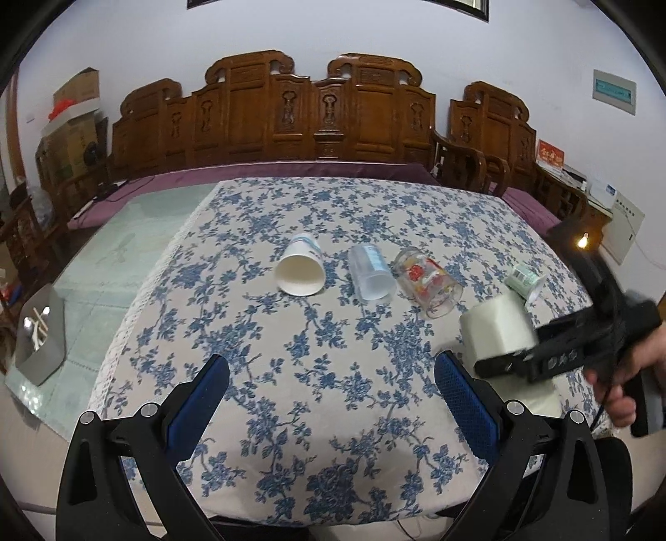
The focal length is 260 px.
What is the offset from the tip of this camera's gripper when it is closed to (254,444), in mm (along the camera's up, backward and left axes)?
(-129, -83, 79)

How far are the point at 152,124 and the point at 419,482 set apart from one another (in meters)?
1.939

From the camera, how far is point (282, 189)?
0.656 meters

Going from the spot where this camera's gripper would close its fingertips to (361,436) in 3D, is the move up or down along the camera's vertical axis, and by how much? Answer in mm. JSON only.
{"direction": "down", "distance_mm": 121}

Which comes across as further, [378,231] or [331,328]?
[378,231]

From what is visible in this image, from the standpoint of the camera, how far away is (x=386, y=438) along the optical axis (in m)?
0.225

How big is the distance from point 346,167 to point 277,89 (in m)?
0.615

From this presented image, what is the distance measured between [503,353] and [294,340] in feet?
0.782

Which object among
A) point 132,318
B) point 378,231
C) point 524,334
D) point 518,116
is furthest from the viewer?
point 518,116

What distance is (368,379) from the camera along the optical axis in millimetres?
278

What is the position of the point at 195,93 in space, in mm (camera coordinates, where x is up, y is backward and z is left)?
(1116, -1032, 807)

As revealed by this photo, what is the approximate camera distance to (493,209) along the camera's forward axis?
679 millimetres

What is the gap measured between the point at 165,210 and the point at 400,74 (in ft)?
4.434

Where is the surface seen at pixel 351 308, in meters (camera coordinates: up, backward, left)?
(-0.035, -0.358, -0.026)

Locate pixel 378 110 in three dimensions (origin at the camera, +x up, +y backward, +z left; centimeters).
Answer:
(94.4, -115.0, -25.1)

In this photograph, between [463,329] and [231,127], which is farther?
[231,127]

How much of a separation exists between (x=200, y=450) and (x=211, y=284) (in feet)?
0.843

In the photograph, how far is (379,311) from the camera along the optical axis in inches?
14.03

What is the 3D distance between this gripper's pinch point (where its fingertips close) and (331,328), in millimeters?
203

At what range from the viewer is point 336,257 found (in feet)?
1.455

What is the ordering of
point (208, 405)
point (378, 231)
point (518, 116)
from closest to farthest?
point (208, 405)
point (378, 231)
point (518, 116)

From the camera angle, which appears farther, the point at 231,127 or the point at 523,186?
the point at 523,186

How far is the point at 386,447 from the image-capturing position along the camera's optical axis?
0.711 ft

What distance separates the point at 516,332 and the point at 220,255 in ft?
1.496

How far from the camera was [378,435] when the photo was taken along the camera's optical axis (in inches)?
8.98

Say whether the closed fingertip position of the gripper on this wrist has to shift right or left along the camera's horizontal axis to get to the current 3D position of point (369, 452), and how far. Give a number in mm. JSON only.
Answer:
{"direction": "right", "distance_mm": 37}

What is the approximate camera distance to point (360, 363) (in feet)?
0.966
